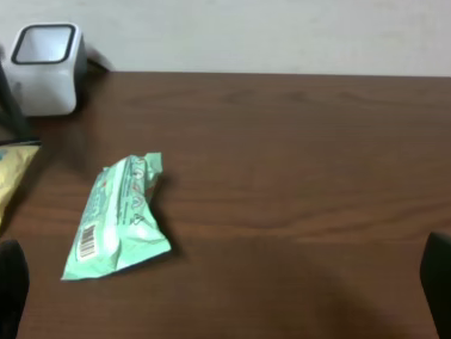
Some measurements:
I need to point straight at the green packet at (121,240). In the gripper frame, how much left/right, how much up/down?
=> left by 70 mm, then down by 115 mm
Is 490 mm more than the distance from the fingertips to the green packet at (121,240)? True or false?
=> true
